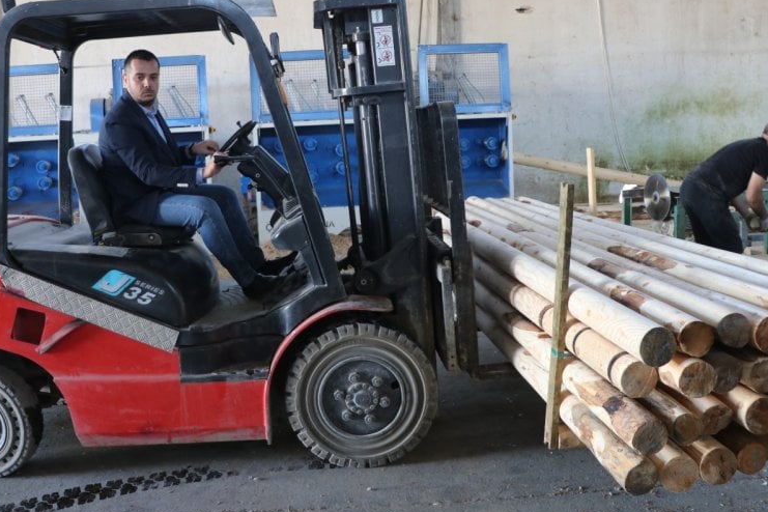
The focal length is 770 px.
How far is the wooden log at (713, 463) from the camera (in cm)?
272.7
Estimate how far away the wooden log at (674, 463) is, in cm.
270.3
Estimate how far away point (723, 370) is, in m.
2.71
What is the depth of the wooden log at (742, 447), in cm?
276.8
